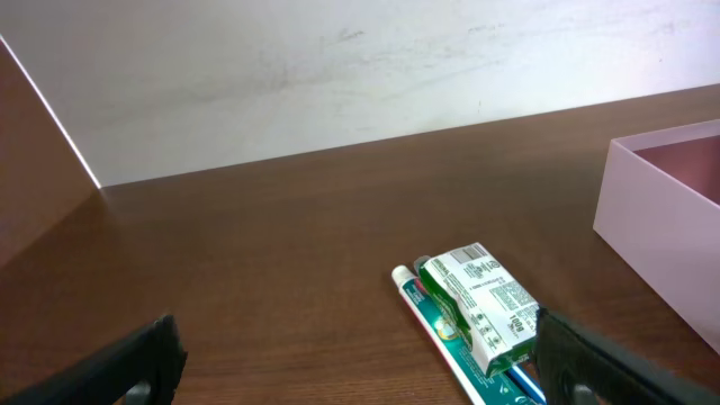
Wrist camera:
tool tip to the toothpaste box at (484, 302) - 17.3 cm.
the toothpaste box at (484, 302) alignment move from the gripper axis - Right 8.3 cm, then down 9.4 cm.
